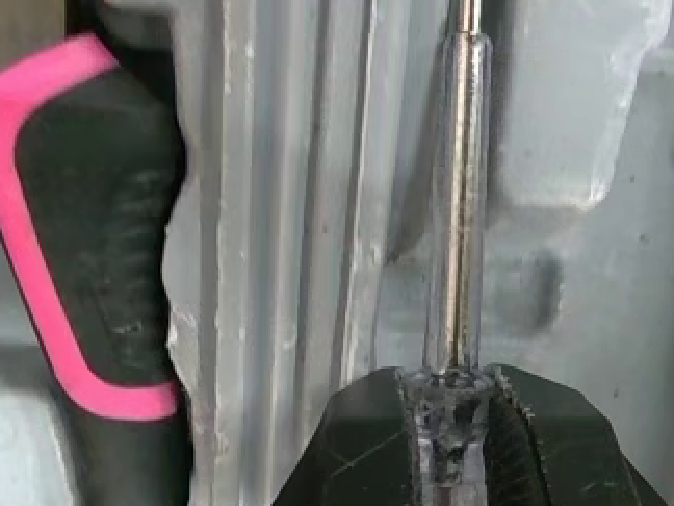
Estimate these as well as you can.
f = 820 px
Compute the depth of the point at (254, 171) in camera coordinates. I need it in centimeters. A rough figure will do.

9 centimetres

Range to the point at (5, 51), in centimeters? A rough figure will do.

9 centimetres

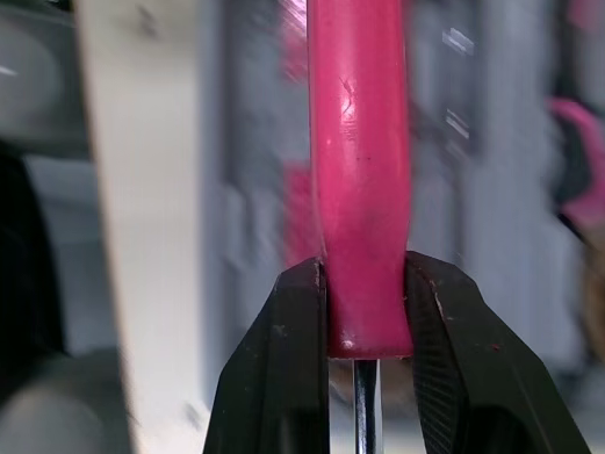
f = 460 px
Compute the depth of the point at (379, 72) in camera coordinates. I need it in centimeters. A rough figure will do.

9 centimetres

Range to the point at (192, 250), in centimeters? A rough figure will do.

20 centimetres

